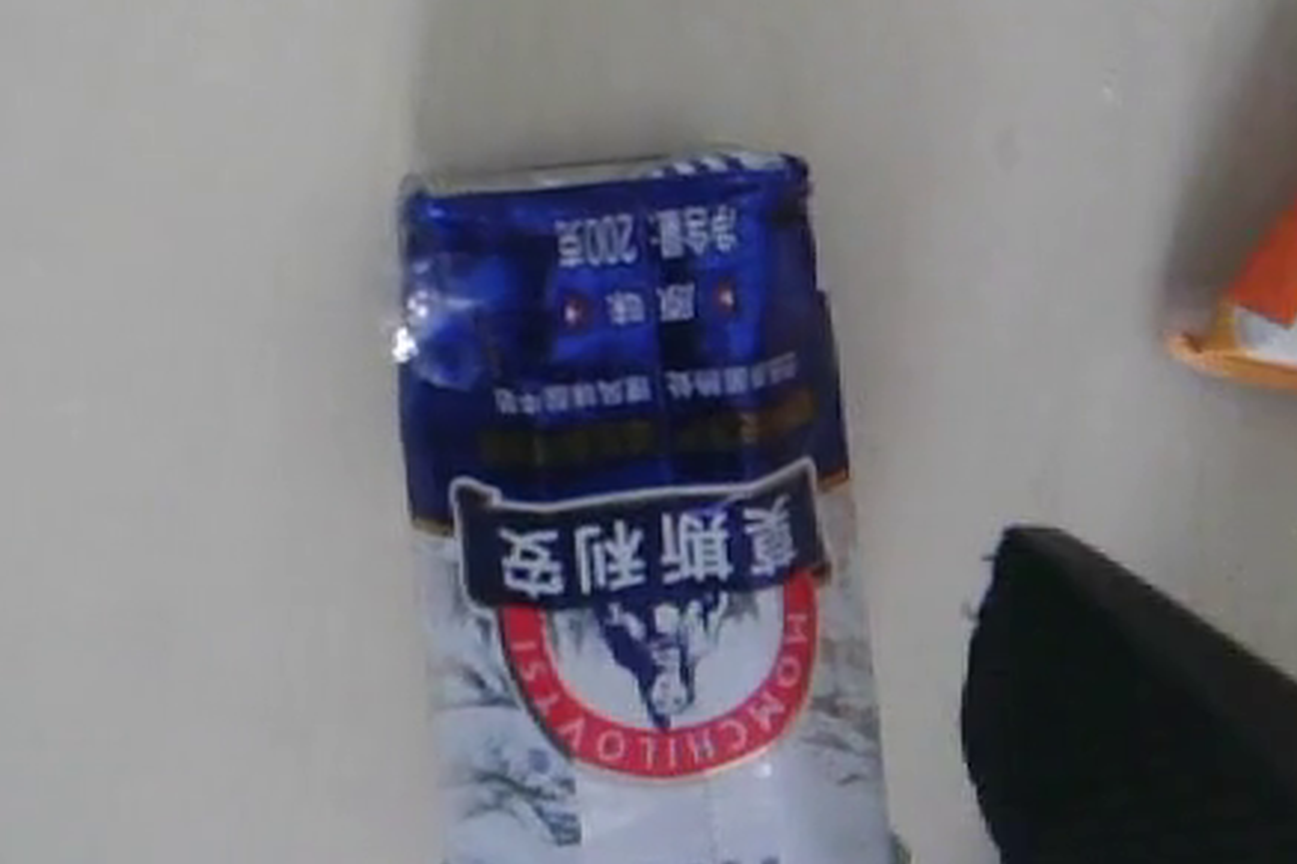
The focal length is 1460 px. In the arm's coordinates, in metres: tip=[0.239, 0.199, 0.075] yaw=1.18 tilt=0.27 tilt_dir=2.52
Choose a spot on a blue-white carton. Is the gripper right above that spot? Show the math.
Blue-white carton: pixel (636, 538)
Where the gripper would land: (419, 471)
Error right in the image ≈ 0.023 m
Error up in the image ≈ -0.004 m
Image right, in the arm's axes = (cos(yaw), sin(yaw)) = (cos(1.18), sin(1.18)) = (0.381, 0.925)
Image up, in the arm's axes = (-sin(yaw), cos(yaw)) = (-0.925, 0.381)
Move = error right × image right + error up × image up = 0.023 × (0.381, 0.925) + (-0.004) × (-0.925, 0.381) = (0.012, 0.020) m
New position = tip + move = (0.239, 0.199) + (0.012, 0.020) = (0.251, 0.219) m
Length of the move = √(0.012² + 0.020²) = 0.023 m
Lined up (within 0.02 m)? 0.023 ≥ 0.02, so no
